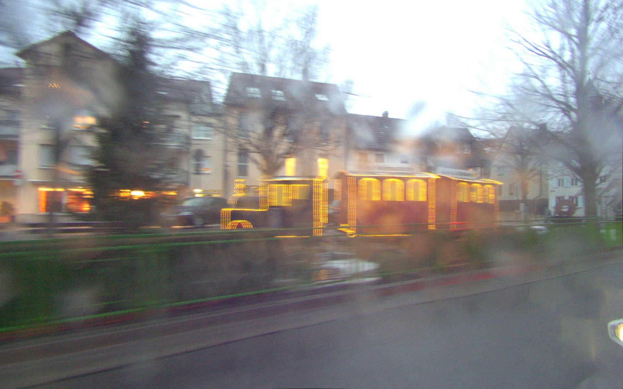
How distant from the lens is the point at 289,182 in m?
10.0

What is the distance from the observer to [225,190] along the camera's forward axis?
992 inches

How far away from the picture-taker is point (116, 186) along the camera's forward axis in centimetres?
1114

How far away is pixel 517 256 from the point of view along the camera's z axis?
7608 millimetres

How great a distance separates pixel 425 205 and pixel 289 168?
1749 centimetres

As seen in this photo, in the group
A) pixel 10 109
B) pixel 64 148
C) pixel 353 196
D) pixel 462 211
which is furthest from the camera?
pixel 10 109

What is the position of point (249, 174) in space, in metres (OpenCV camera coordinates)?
(-5.22, -1.71, 25.72)

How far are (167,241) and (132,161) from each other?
8.31 metres

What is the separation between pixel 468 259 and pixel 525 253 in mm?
2033

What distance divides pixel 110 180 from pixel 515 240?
11.7 metres

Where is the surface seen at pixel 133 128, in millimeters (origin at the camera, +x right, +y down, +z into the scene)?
(-6387, -2342, 11307)

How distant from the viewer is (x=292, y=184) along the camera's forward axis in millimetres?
10054

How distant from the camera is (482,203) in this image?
12.5 meters

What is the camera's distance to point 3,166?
22.2 metres

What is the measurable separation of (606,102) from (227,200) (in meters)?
22.2

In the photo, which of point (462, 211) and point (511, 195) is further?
point (511, 195)

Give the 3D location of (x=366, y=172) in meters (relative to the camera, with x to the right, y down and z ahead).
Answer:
(1.70, -0.75, 10.33)

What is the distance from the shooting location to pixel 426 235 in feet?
21.5

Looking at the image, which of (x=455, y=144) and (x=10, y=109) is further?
(x=10, y=109)

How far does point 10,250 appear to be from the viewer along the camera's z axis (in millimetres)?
3198

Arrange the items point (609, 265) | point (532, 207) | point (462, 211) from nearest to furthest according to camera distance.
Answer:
point (609, 265) → point (462, 211) → point (532, 207)

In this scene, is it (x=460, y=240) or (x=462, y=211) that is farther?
(x=462, y=211)

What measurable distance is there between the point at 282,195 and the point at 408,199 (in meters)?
4.16
